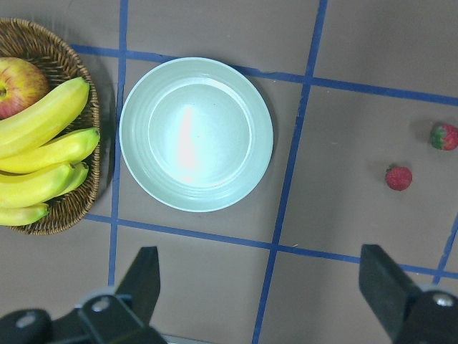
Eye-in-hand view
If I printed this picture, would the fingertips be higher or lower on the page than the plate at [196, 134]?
Lower

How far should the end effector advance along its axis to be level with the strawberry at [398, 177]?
~27 cm

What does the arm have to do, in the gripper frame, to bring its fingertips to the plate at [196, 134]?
Left: 7 cm, up: 3 cm, forward: 29 cm

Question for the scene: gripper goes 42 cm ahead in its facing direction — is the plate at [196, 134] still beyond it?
No

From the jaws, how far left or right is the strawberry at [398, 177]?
Right: 19 cm

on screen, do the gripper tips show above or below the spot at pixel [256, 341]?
Above

